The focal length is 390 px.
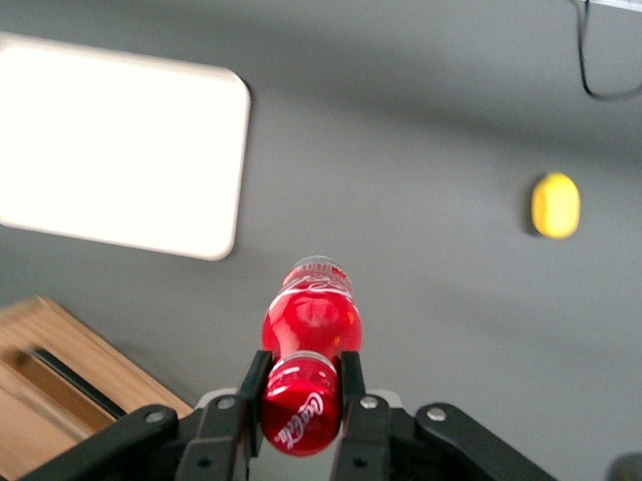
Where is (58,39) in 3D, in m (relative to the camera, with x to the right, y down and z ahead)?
(-0.372, -0.282, 0.534)

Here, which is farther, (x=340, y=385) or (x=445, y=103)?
(x=445, y=103)

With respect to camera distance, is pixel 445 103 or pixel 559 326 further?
pixel 559 326

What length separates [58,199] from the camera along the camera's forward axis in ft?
1.88

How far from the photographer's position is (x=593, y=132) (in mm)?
534

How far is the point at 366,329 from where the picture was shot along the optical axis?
0.59 metres

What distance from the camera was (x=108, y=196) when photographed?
571 millimetres

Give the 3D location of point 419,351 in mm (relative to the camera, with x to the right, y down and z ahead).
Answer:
(146, 171, 599)

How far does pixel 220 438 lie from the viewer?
0.292 feet

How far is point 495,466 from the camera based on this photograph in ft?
0.27

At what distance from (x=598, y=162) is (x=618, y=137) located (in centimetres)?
4.1

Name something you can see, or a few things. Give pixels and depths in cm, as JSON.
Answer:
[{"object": "bottle", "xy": [312, 319], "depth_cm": 16.0}]

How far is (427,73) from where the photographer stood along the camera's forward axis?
528 mm

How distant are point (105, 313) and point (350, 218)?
412 mm

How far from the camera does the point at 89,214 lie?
57.7 centimetres

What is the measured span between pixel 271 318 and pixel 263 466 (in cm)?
59.2

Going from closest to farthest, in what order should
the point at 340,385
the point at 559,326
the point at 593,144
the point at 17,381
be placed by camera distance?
the point at 340,385 → the point at 17,381 → the point at 593,144 → the point at 559,326

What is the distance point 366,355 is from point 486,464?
21.15 inches
